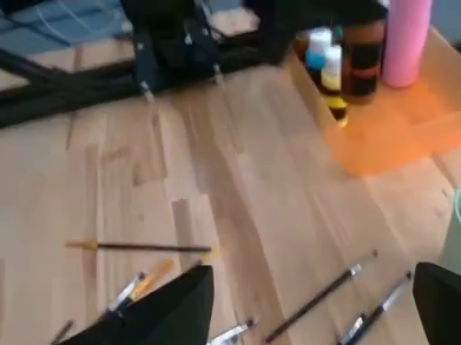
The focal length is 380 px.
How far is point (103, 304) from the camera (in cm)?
38.2
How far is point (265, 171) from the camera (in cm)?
46.7
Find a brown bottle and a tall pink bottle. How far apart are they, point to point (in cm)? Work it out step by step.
Brown bottle: pixel (364, 35), depth ≈ 41.3 cm
Tall pink bottle: pixel (403, 19), depth ≈ 45.7 cm
Gap across the image ≈ 6.9 cm
Depth gap = 45.7 − 41.3 = 4.4 cm
Straight-line distance = √(gap across the image² + depth gap²) = √(6.9² + 4.4²) = 8.2 cm
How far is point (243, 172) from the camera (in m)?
0.468
